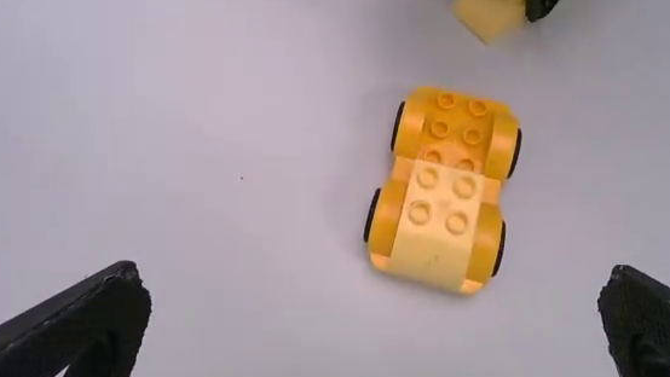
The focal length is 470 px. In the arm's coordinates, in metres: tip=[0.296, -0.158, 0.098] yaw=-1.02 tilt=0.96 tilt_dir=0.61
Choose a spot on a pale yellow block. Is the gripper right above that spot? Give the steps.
Pale yellow block: pixel (440, 208)
Going straight down, the gripper lands at: (398, 337)
Offset right in the image ≈ 0.021 m
Offset up in the image ≈ 0.047 m
Image right, in the arm's axes = (cos(yaw), sin(yaw)) = (cos(-1.02), sin(-1.02)) = (0.523, -0.852)
Image up, in the arm's axes = (-sin(yaw), cos(yaw)) = (0.852, 0.523)
Move = offset right × image right + offset up × image up = 0.021 × (0.523, -0.852) + 0.047 × (0.852, 0.523) = (0.051, 0.007) m
New position = tip + move = (0.296, -0.158) + (0.051, 0.007) = (0.347, -0.151) m
Distance to move = √(0.051² + 0.007²) = 0.051 m
Lined up (within 0.02 m)? 0.051 ≥ 0.02, so no
